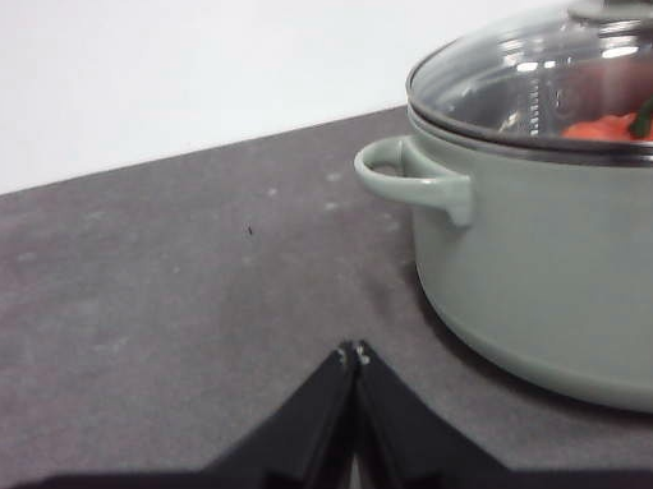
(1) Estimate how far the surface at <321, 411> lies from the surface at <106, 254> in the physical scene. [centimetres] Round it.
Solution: 48
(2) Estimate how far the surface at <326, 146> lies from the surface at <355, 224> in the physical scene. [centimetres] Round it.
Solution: 21
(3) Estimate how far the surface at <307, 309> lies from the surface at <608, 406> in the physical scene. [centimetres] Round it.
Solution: 20
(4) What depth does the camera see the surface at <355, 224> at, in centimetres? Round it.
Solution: 50
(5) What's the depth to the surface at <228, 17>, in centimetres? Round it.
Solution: 71
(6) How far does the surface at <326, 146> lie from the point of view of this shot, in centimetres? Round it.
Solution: 69
